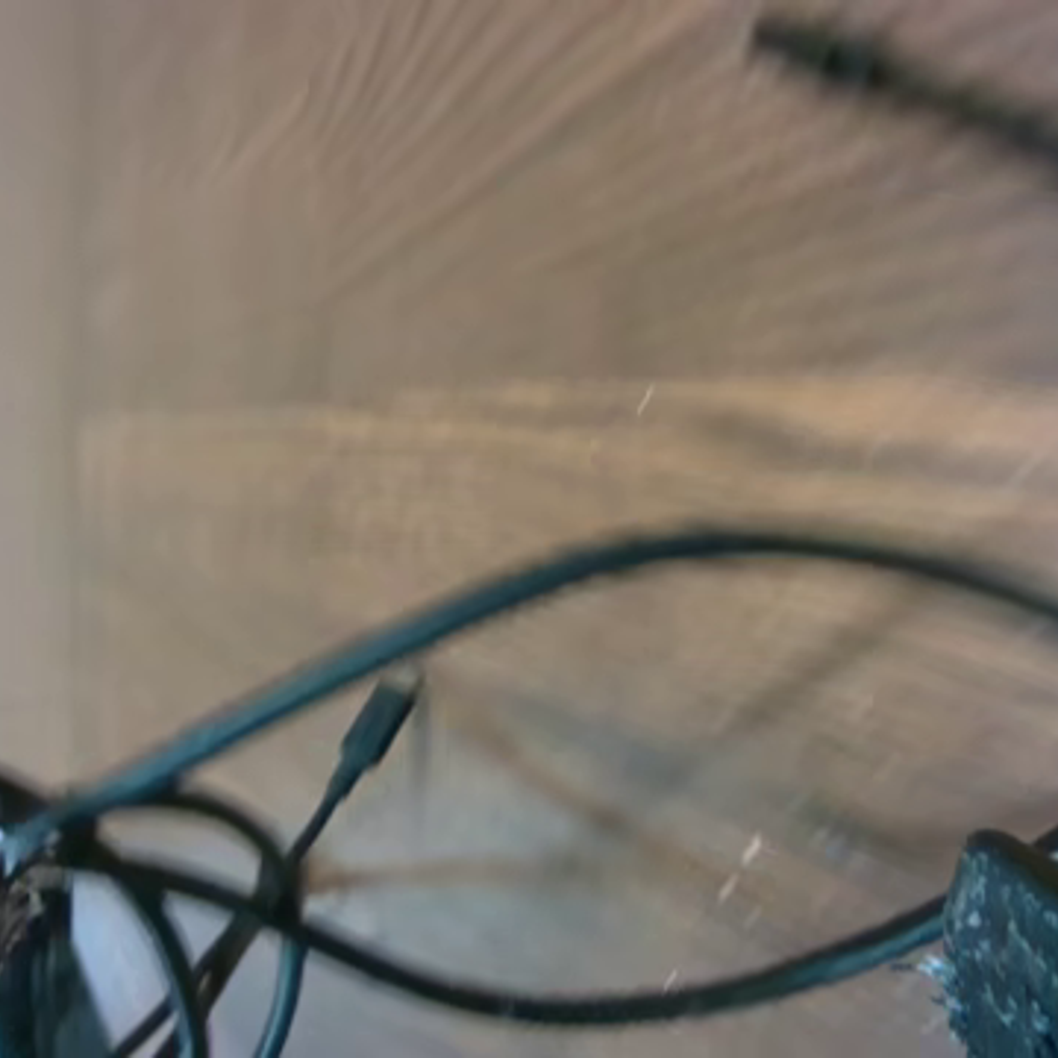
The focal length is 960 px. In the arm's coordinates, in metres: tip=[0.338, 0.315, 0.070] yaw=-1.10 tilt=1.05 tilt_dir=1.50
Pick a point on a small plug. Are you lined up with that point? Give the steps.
Small plug: pixel (389, 709)
Where the gripper would land if it went straight down: (942, 775)
Gap right in the image ≈ -0.180 m
Gap up in the image ≈ -0.015 m (as if seen from straight overhead; perspective puts the point's pixel above the landing spot)
Image right, in the arm's axes = (cos(yaw), sin(yaw)) = (cos(-1.10), sin(-1.10)) = (0.454, -0.891)
Image up, in the arm's axes = (-sin(yaw), cos(yaw)) = (0.891, 0.454)
Move = gap right · image right + gap up · image up = -0.180 · (0.454, -0.891) + (-0.015) · (0.891, 0.454) = (-0.095, 0.154) m
New position = tip + move = (0.338, 0.315) + (-0.095, 0.154) = (0.243, 0.469) m
Length of the move = √((-0.095)² + 0.154²) = 0.181 m
Lined up (within 0.02 m)? 0.181 ≥ 0.02, so no
